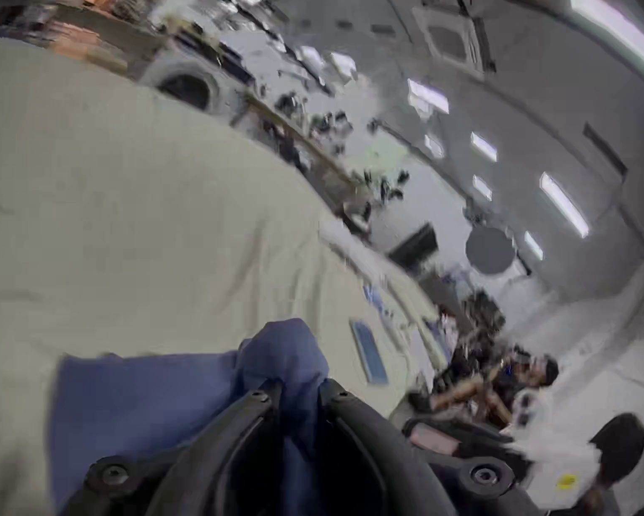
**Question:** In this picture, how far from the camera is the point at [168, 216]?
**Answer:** Roughly 28.0 cm.

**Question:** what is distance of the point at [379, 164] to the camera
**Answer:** It's about 530.6 cm away.

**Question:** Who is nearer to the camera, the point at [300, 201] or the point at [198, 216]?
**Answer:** The point at [198, 216], it seems.

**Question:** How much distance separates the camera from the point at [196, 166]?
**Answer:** Around 43.4 cm.

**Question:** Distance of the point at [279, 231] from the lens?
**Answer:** Roughly 52.0 cm from the viewpoint.

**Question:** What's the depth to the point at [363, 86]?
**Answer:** 564.2 cm from the camera.

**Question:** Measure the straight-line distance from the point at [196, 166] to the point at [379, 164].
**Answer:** About 550.6 cm.

